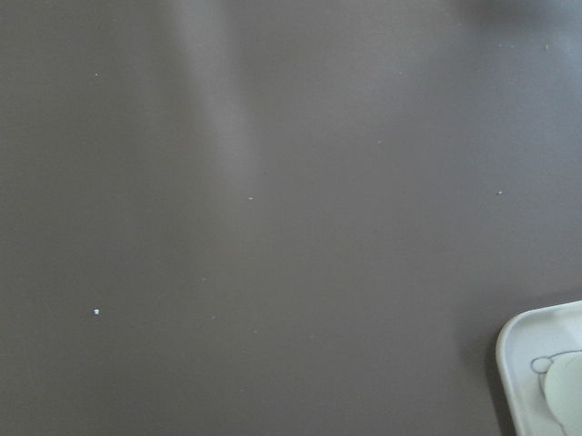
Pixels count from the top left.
**Seen from the camera, which is farther off, the spot at pixel <355, 125> or the spot at pixel <26, 320>? Use a full sentence.**
When the spot at pixel <355, 125> and the spot at pixel <26, 320> are compared by camera distance, the farther is the spot at pixel <355, 125>.

**Range to the spot at pixel <565, 261>? Use a full sentence.**
Along the camera's viewing axis, the spot at pixel <565, 261> is 33.6 centimeters out.

**What depth would a depth sensor at the camera report for the spot at pixel <286, 119>? Use a full sentence.**
The depth of the spot at pixel <286, 119> is 34.4 centimeters.

